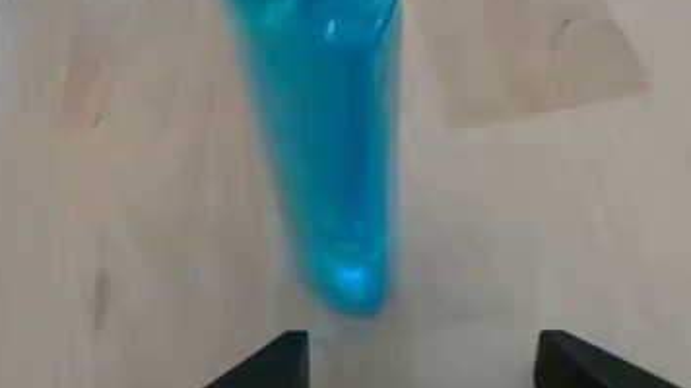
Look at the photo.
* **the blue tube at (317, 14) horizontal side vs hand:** left
